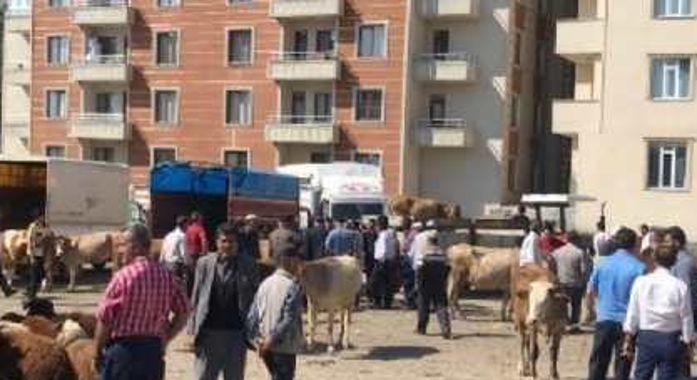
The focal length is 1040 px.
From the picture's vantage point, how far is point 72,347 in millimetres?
9913

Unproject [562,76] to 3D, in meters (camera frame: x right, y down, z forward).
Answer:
(10.27, -5.45, 50.53)

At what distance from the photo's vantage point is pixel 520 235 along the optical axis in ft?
85.8

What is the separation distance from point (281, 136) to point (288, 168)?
32.9ft

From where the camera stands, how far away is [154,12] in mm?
50496

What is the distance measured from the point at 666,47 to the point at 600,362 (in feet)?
88.8

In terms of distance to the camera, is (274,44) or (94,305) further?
(274,44)

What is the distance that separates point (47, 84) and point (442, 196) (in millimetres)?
21582

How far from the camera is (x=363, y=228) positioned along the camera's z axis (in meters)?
25.0

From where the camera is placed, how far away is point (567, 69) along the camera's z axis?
2003 inches

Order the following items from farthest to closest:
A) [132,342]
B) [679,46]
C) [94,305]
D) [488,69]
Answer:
[488,69]
[679,46]
[94,305]
[132,342]

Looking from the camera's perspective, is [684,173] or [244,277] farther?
[684,173]

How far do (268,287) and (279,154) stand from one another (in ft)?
127

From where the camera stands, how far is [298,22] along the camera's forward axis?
1895 inches

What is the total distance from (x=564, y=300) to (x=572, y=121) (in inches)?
1015

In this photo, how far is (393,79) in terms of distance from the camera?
46.0 m

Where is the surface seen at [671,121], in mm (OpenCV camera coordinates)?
(11046, -2344, 36112)

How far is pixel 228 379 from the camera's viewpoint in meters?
9.37

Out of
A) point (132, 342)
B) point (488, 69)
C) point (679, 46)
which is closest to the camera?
point (132, 342)

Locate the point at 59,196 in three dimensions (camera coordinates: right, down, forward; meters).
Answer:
(-7.41, 0.17, 26.59)

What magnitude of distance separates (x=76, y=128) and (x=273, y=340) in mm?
44664

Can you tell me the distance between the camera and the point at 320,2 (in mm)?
46598
